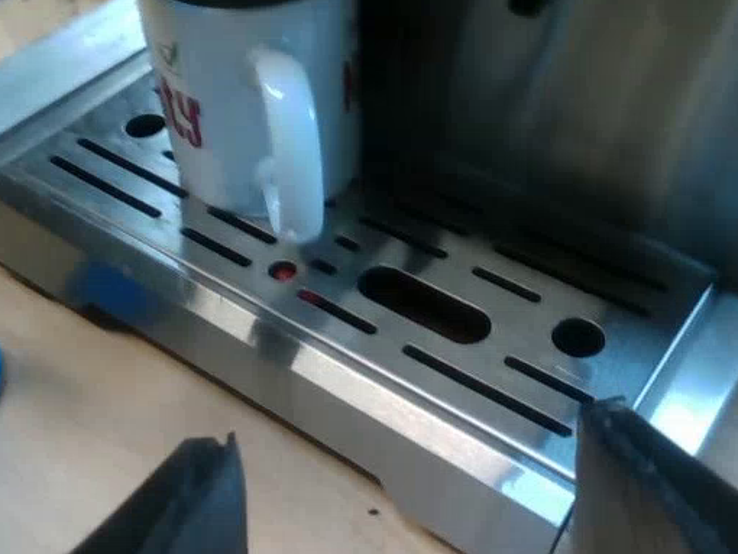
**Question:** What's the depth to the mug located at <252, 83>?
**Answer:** 313 mm

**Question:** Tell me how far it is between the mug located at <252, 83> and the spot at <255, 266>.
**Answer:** 72 mm

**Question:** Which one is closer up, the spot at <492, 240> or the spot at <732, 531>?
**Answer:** the spot at <732, 531>

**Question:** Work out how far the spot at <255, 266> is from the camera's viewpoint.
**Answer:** 345 mm

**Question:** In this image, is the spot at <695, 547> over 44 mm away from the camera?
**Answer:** yes

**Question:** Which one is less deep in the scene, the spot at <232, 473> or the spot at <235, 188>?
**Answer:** the spot at <232, 473>

